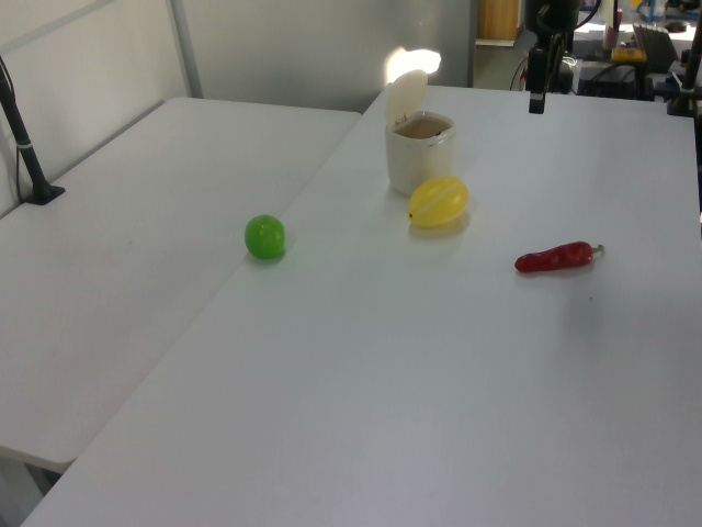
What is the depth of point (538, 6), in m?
0.920
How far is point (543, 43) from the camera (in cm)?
94.5
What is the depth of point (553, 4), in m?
0.910
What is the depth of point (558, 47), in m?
0.959
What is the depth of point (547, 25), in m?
0.929
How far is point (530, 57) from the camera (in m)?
0.934
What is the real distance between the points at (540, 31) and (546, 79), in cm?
6.8
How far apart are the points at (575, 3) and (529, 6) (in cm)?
6.1
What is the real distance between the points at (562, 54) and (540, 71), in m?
0.096
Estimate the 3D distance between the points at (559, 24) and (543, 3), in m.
0.037
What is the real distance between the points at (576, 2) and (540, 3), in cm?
4.9
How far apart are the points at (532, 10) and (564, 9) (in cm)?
4.3
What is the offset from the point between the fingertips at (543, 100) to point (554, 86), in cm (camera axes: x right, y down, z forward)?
2.4, -2.8, 2.4
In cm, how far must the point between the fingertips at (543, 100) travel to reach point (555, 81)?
4.6
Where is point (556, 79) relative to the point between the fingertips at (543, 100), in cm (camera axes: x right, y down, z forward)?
2.5, -3.7, 1.6
